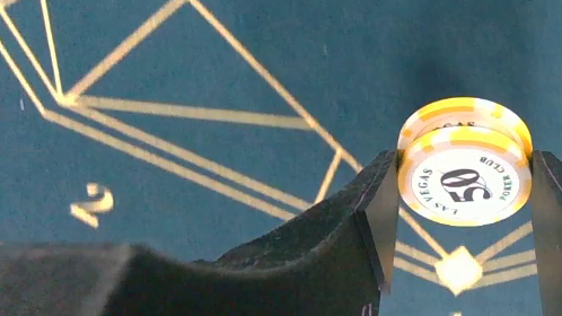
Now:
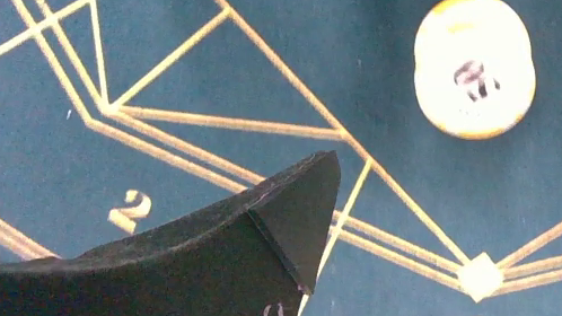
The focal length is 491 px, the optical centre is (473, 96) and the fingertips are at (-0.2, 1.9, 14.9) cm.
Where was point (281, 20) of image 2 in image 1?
[241, 5]
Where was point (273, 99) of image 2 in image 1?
[236, 87]
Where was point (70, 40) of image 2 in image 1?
[18, 27]
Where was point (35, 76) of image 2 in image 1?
out of view
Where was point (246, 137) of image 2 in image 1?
[209, 127]
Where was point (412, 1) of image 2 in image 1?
out of view
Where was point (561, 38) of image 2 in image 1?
[536, 20]
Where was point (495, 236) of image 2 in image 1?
[474, 229]
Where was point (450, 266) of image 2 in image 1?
[429, 260]
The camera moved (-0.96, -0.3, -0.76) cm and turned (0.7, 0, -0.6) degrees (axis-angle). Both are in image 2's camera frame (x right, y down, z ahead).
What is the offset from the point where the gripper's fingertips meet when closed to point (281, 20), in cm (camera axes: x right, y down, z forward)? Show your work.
Same point in image 1: (241, 5)
Lens distortion: small
Corrected for the turn = (241, 5) rotated by (-0.7, 0, 0.6) degrees = (242, 9)
Shift in x = 242 - 281 = -39 px
Pixels from centre = 242 - 473 = -231 px
Depth = (focal length × move right - pixels from centre × move ahead) / shift = (491 × (-0.96) - (-231) × (-0.76)) / (-39) = (-471.36 - 175.56) / (-39) = -646.92 / (-39) = 16.6 cm
Right of the camera = (x - centre x) × depth / focal length = (281 - 473) × 16.6 / 491 = -6.5 cm
Down from the camera = (y - centre y) × depth / focal length = (20 - 96) × 16.6 / 491 = -2.6 cm
Offset = (right, down, depth) - fingertips = (-6.5, -2.6, 16.6) - (-0.2, 1.9, 14.9) = (-6.3, -4.5, 1.7) cm
Between the fingers? no
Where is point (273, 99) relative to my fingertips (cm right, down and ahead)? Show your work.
Same point in image 1: (236, 87)
Lens distortion: small
Corrected for the turn = (236, 87) rotated by (-0.7, 0, 0.6) degrees = (236, 91)
Shift in x = 236 - 273 = -37 px
Pixels from centre = 236 - 473 = -237 px
Depth = (focal length × move right - pixels from centre × move ahead) / shift = (491 × (-0.96) - (-237) × (-0.76)) / (-37) = (-471.36 - 180.12) / (-37) = -651.48 / (-37) = 17.6 cm
Right of the camera = (x - centre x) × depth / focal length = (273 - 473) × 17.6 / 491 = -7.2 cm
Down from the camera = (y - centre y) × depth / focal length = (99 - 96) × 17.6 / 491 = 0.1 cm
Offset = (right, down, depth) - fingertips = (-7.2, 0.1, 17.6) - (-0.2, 1.9, 14.9) = (-7.0, -1.8, 2.7) cm
Between the fingers? no
